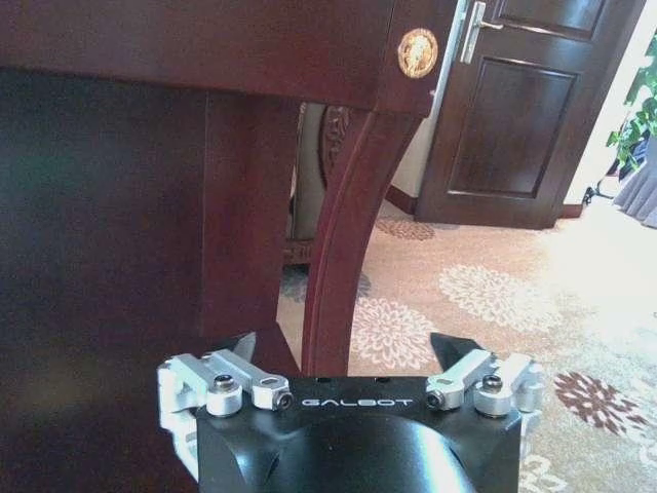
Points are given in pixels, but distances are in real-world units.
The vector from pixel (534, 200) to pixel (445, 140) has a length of 0.60 m.
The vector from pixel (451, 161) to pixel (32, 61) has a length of 1.76 m.
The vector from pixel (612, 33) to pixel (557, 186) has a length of 0.67 m.
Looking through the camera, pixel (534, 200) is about 1.99 m away.
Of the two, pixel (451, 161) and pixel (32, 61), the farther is pixel (451, 161).
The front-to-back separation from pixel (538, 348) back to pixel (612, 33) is 0.51 m.
